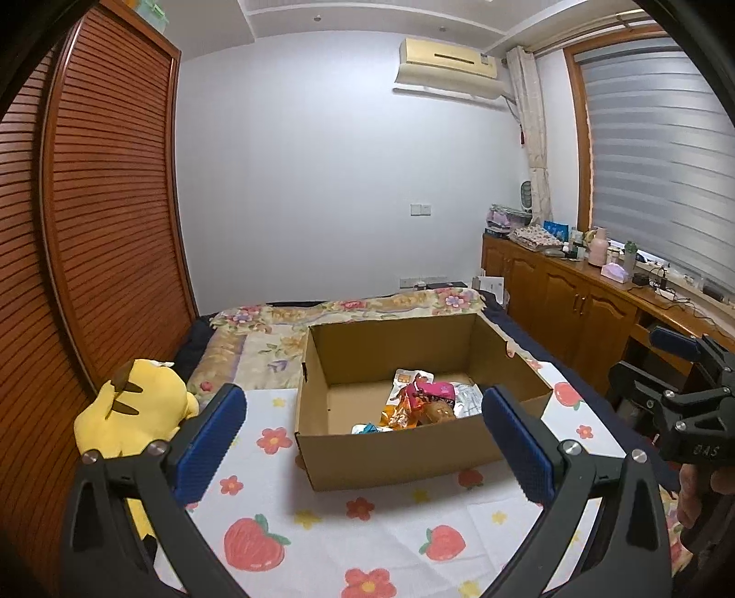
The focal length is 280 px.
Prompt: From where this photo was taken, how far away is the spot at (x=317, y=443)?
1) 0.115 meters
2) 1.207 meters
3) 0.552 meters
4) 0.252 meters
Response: 4

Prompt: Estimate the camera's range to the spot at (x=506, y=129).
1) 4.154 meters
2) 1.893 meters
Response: 2

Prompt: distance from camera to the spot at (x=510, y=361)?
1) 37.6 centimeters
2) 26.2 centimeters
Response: 1

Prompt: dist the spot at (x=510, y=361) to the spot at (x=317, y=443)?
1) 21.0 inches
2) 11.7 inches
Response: 2

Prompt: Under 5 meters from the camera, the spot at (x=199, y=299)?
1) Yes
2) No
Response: 1

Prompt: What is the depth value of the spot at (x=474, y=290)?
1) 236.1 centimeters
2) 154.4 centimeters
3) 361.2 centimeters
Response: 2

